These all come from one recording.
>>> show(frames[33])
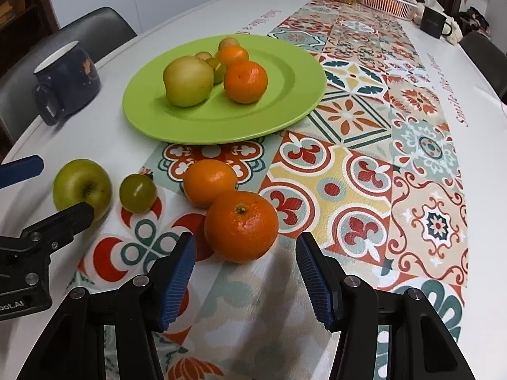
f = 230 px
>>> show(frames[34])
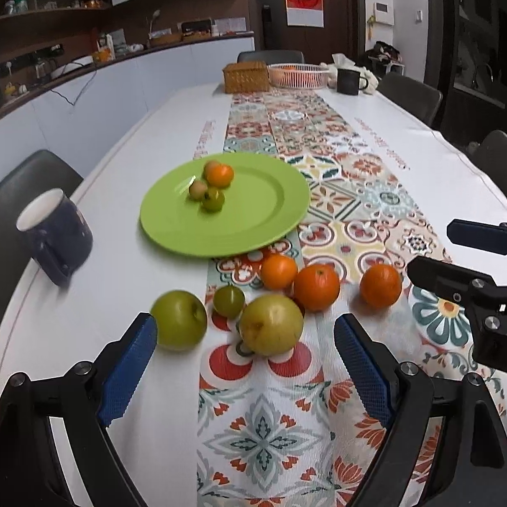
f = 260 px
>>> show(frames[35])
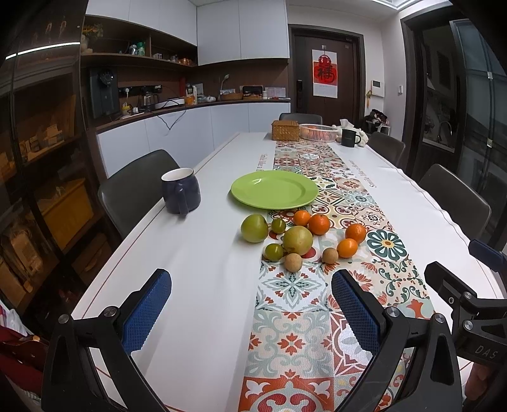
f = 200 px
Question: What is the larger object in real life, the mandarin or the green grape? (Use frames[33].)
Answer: mandarin

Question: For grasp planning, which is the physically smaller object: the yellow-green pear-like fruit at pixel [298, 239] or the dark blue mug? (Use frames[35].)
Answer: yellow-green pear-like fruit

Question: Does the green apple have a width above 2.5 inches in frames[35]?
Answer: nope

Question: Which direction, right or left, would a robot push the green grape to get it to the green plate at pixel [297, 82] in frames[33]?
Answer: right

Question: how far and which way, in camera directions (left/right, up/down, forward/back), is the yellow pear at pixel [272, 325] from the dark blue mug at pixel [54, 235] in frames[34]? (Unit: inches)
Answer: 9.3 right / 2.6 down / 2.5 back

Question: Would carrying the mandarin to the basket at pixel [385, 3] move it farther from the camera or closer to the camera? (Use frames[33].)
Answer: farther

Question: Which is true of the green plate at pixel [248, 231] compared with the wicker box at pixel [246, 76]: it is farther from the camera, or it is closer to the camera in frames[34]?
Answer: closer

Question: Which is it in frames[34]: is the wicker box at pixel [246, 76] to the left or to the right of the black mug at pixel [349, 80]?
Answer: left

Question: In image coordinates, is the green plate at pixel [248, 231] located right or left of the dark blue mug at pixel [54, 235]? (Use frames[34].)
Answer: right

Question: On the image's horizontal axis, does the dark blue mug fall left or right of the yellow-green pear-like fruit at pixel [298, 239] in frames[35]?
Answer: left

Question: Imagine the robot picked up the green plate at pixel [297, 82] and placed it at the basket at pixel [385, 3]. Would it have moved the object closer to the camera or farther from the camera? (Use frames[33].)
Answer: farther

